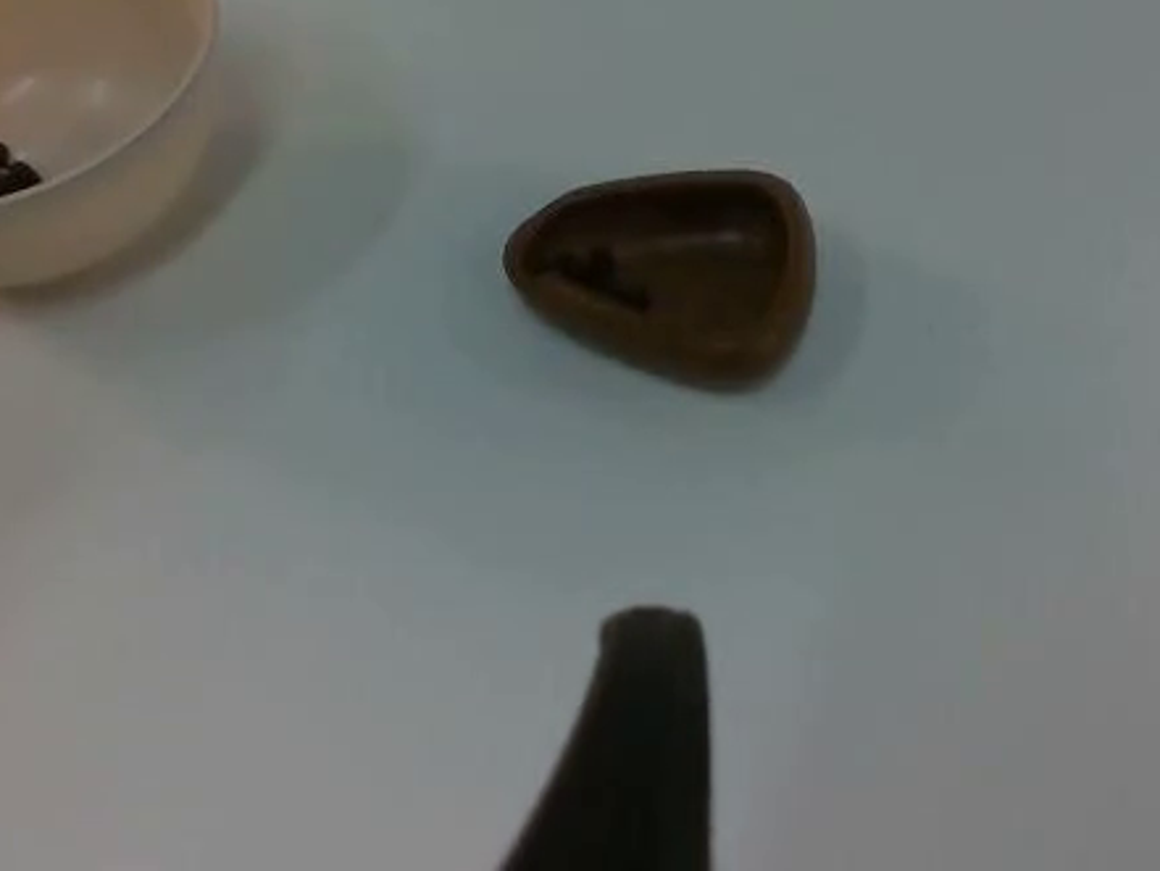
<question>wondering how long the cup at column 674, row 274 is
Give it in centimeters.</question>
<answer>9.1 centimeters</answer>
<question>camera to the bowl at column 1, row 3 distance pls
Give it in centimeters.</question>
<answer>55.8 centimeters</answer>
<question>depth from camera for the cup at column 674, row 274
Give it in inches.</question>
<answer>19.6 inches</answer>
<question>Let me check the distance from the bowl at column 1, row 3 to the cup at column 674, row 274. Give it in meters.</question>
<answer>0.255 meters</answer>
